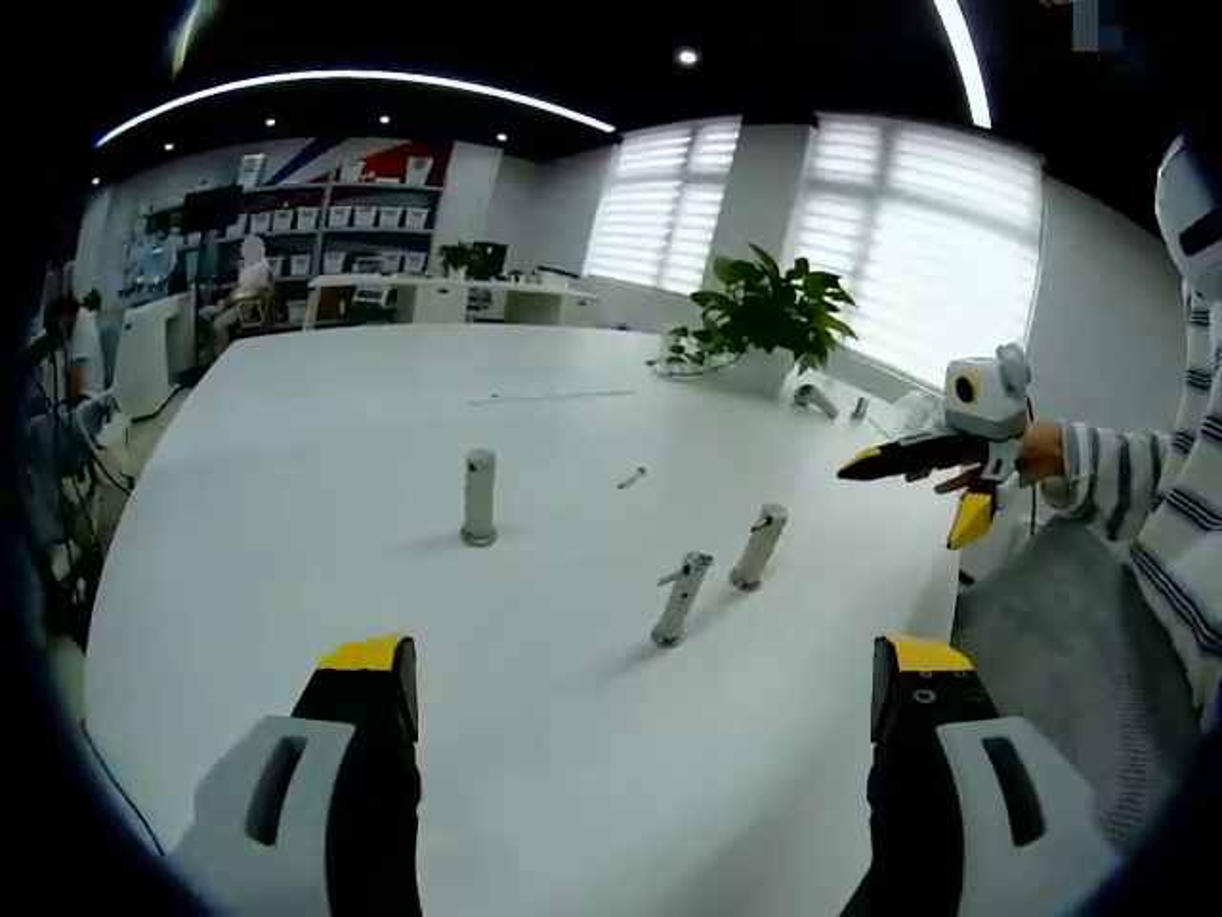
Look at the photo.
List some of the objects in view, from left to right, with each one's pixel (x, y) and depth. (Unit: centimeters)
- white storage box: [363, 216], 317.0 cm
- white storage box: [388, 216], 338.6 cm
- white storage box: [413, 262], 388.9 cm
- white storage box: [419, 169], 331.4 cm
- white desk: [424, 298], 235.7 cm
- silver metal cylinder: [478, 526], 25.9 cm
- white window blind: [657, 216], 324.6 cm
- silver metal cylinder: [686, 583], 20.2 cm
- silver metal cylinder: [764, 535], 26.7 cm
- green potted plant: [766, 319], 86.0 cm

